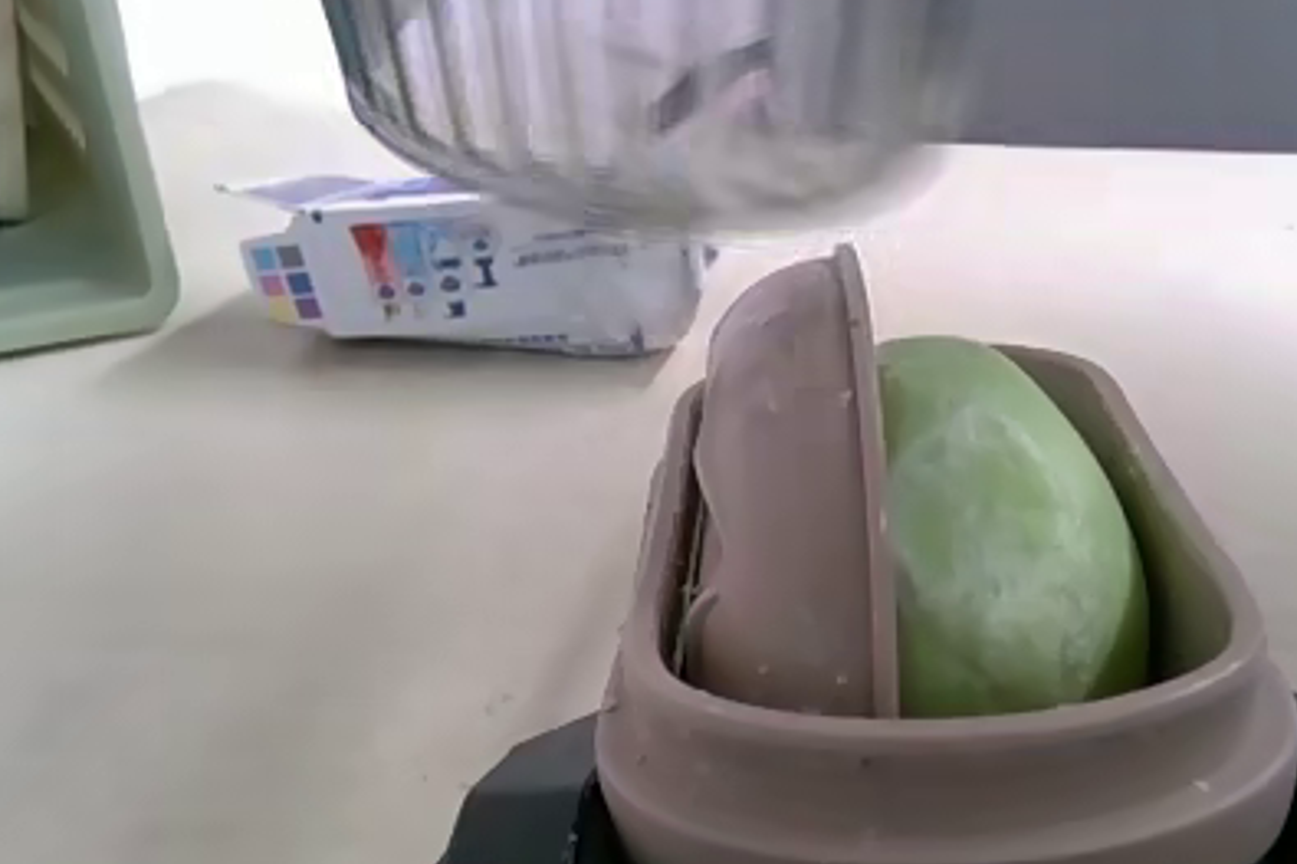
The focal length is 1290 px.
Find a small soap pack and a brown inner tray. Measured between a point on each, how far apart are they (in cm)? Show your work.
Small soap pack: at (474, 257), depth ≈ 36.2 cm
Brown inner tray: at (779, 497), depth ≈ 7.4 cm
Offset across the image ≈ 12.9 cm
Depth offset = 36.2 - 7.4 = 28.8 cm
Straight-line distance = sqrt(offset across the image^2 + depth offset^2) = sqrt(12.9^2 + 28.8^2) = 31.6 cm
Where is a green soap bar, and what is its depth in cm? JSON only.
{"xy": [1006, 533], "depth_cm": 7.2}
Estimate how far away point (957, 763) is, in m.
0.062
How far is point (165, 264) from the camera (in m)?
0.396
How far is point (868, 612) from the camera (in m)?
0.069
